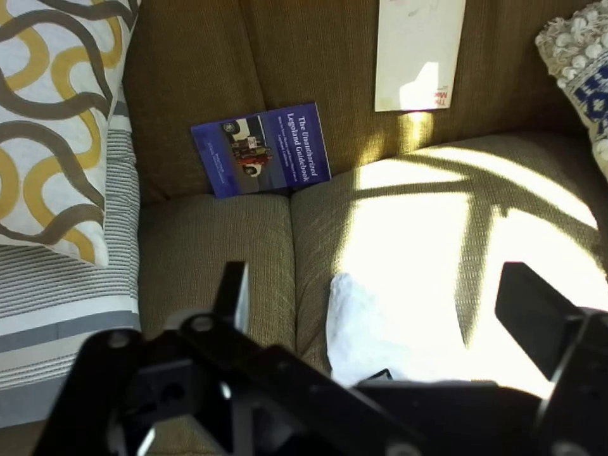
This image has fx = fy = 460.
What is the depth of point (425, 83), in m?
0.75
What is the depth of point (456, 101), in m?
0.76
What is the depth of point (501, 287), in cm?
15.9
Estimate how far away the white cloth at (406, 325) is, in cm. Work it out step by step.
Physical size ~ 17.9 cm
Endpoints: (326, 330), (458, 323)
Apparent size = sqrt((458 - 326)**2 + (330 - 323)**2) = 132 px
Distance from the camera = focal length * physical size / apparent size = 460 * 17.9 / 132 = 62.4 cm
